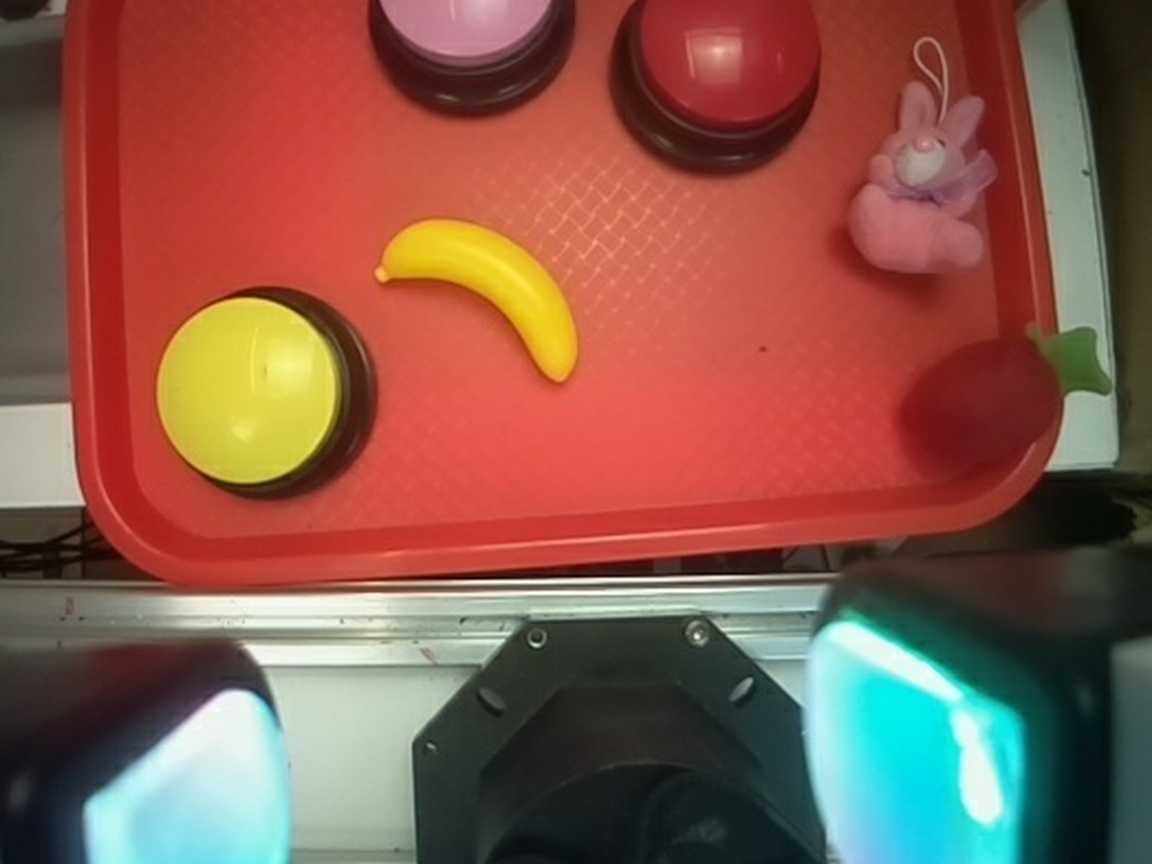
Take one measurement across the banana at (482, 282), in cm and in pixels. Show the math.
True span: about 8.2 cm
Edge pixels: (399, 234), (578, 337)
Apparent span = sqrt((578 - 399)^2 + (337 - 234)^2) = 207 px
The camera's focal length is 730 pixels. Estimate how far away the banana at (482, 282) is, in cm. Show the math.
Distance from the camera = focal length * true span / apparent span = 730 * 8.2 / 207 = 28.9 cm
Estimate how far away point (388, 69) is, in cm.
29.7
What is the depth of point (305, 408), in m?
0.27
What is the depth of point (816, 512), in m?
0.29
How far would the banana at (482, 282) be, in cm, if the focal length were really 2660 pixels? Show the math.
Distance from the camera = focal length * true span / apparent span = 2660 * 8.2 / 207 = 105.4 cm
